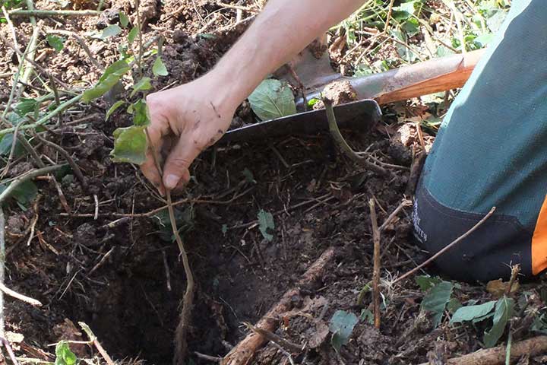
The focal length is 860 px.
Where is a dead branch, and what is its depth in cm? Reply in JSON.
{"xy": [376, 263], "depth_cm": 100.1}
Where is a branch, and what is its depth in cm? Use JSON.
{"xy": [447, 247], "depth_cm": 106.0}
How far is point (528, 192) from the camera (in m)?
1.100
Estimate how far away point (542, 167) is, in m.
1.083
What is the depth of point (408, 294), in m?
1.078
